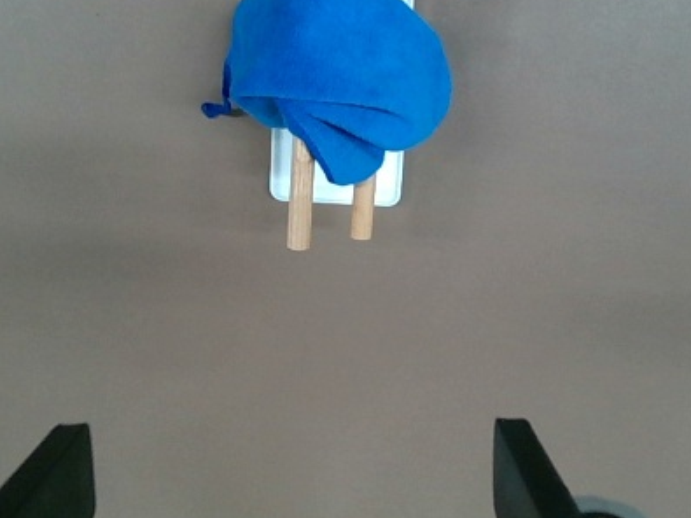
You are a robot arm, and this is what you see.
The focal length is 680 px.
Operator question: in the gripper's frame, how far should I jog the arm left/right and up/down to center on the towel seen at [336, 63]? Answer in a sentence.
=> Shift 8 mm to the right and 107 mm up.
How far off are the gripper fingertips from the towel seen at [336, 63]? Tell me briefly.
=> Approximately 264 mm.
